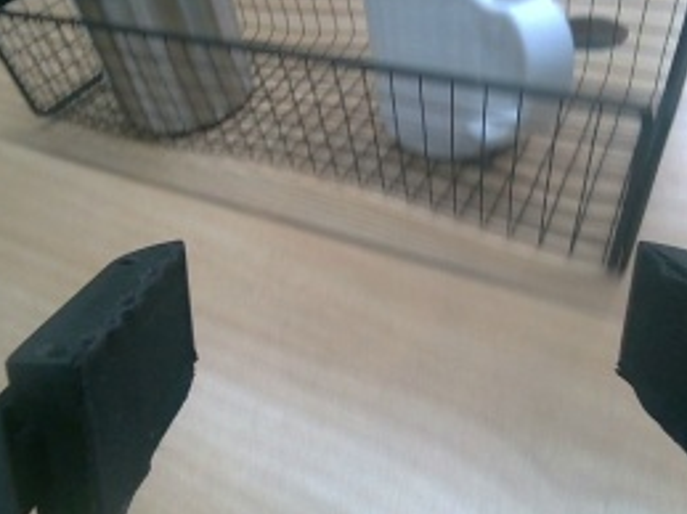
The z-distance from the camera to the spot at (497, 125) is 25.5 centimetres.
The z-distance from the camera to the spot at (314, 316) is 24.1 centimetres.
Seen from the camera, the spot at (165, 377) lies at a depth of 8.5 centimetres.
